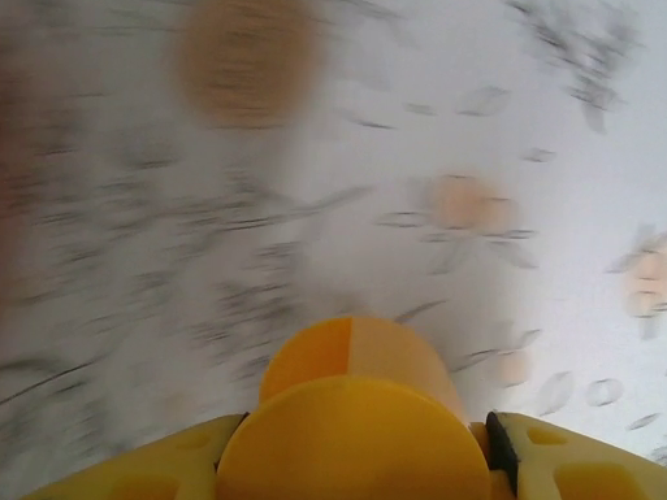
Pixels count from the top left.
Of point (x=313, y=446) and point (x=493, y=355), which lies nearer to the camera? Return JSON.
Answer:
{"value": "point (x=313, y=446)"}
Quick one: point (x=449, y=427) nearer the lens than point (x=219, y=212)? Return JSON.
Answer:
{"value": true}
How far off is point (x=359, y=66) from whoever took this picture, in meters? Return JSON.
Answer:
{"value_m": 0.123}
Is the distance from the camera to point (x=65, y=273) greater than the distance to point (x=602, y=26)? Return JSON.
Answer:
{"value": true}
